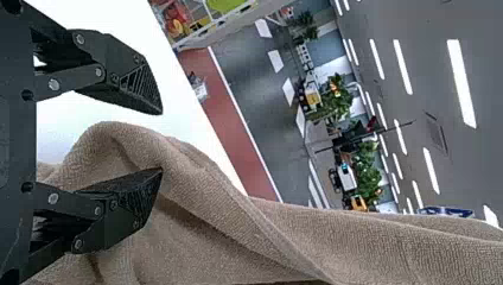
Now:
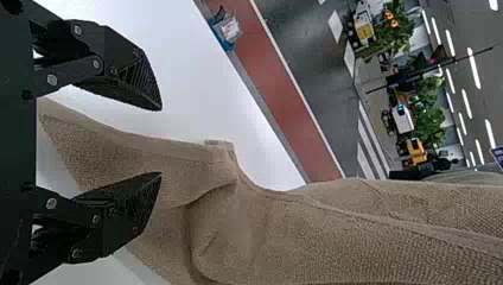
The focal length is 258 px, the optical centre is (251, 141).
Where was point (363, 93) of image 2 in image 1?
[312, 152]
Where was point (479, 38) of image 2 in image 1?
[403, 112]
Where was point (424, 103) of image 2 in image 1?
[364, 163]
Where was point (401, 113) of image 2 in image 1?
[345, 172]
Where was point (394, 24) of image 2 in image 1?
[337, 94]
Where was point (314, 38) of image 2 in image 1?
[270, 101]
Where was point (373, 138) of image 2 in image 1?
[321, 194]
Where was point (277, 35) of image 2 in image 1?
[238, 96]
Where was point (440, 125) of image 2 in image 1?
[378, 183]
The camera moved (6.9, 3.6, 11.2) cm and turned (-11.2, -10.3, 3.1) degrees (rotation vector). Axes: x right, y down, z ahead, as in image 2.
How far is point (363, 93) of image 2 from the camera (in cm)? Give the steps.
Same point in image 1: (312, 152)
Lens distortion: small
Without the rotation = (312, 152) rotated by (11.2, 10.3, -3.1) degrees = (364, 95)
Parallax in y = 95 - 93 = 2 px, too small to triangulate
Depth ≈ 641.4 cm
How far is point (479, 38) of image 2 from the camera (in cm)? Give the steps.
Same point in image 1: (403, 112)
Lens distortion: small
Without the rotation = (403, 112) rotated by (11.2, 10.3, -3.1) degrees = (480, 39)
Parallax in x = 480 - 479 = 1 px, too small to triangulate
Depth ≈ 565.5 cm
